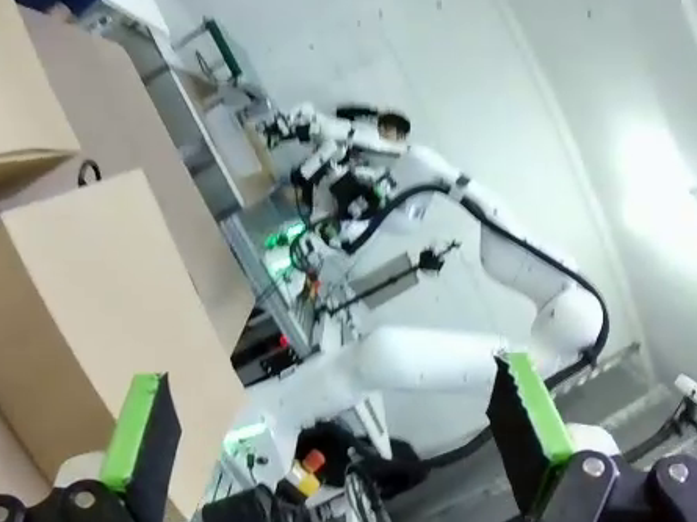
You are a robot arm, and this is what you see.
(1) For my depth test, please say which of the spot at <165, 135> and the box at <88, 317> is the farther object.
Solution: the spot at <165, 135>
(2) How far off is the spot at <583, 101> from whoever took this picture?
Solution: 3.12 m
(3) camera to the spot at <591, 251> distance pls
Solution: 3.67 m
